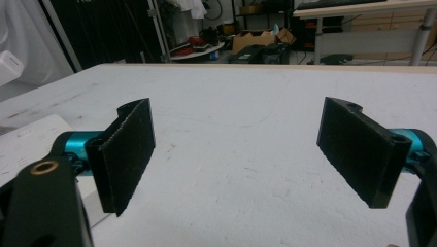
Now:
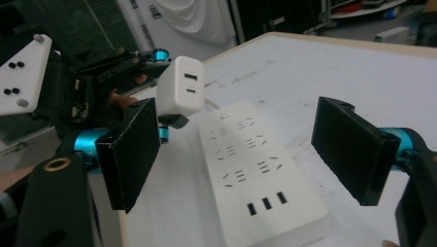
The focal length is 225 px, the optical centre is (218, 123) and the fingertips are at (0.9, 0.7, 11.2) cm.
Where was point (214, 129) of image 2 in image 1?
[6, 148]
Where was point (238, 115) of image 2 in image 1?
[41, 129]
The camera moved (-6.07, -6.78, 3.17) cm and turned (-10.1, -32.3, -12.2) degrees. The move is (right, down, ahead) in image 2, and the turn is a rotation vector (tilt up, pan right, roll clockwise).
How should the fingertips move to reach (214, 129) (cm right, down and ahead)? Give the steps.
In image 1: (6, 148)
Lens distortion: small
Without the rotation = (6, 148) rotated by (10.1, 32.3, 12.2) degrees = (176, 84)
Shift in y = 84 − 129 = -45 px
Pixels from centre = 84 − 123 = -39 px
Depth = (focal length × move down − pixels from centre × move ahead) / shift = (225 × (-6.78) − (-39) × 3.17) / (-45) = (-1525.5 − (-123.63)) / (-45) = -1401.87 / (-45) = 31.2 cm
Right of the camera = (x − centre x) × depth / focal length = (214 − 218) × 31.2 / 225 = -0.6 cm
Down from the camera = (y − centre y) × depth / focal length = (129 − 123) × 31.2 / 225 = 0.8 cm
Offset = (right, down, depth) − fingertips = (-0.6, 0.8, 31.2) − (0.9, 0.7, 11.2) = (-1.5, 0.1, 20.0) cm
Between the fingers? no
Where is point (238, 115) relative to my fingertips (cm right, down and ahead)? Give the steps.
In image 1: (41, 129)
Lens distortion: small
Without the rotation = (41, 129) rotated by (10.1, 32.3, 12.2) degrees = (199, 73)
Shift in y = 73 − 115 = -42 px
Pixels from centre = 73 − 123 = -50 px
Depth = (focal length × move down − pixels from centre × move ahead) / shift = (225 × (-6.78) − (-50) × 3.17) / (-42) = (-1525.5 − (-158.5)) / (-42) = -1367 / (-42) = 32.5 cm
Right of the camera = (x − centre x) × depth / focal length = (238 − 218) × 32.5 / 225 = 2.9 cm
Down from the camera = (y − centre y) × depth / focal length = (115 − 123) × 32.5 / 225 = -1.2 cm
Offset = (right, down, depth) − fingertips = (2.9, -1.2, 32.5) − (0.9, 0.7, 11.2) = (2.0, -1.9, 21.3) cm
Between the fingers? no
